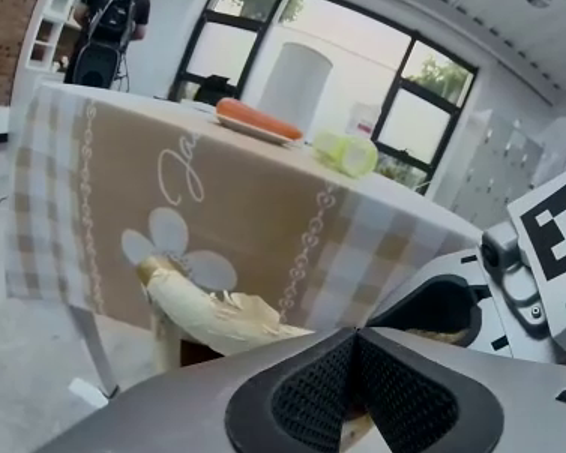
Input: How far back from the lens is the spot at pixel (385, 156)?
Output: 97.2 inches
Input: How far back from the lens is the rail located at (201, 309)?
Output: 6.8 inches
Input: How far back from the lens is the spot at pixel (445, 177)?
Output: 82.6 inches
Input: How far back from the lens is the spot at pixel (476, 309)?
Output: 4.2 inches
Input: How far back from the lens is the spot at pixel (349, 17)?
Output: 79.2 inches
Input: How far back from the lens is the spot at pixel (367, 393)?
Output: 3.4 inches
